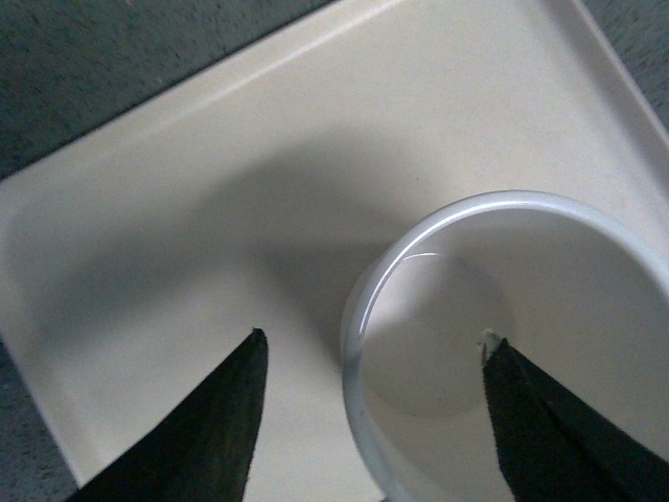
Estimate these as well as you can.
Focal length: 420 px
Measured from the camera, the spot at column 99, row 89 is 18.9cm away.
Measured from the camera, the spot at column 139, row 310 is 18.2cm away.
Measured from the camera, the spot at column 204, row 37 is 19.5cm away.
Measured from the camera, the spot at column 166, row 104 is 19.3cm away.
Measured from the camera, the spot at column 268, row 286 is 18.5cm away.
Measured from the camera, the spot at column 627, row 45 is 19.8cm away.
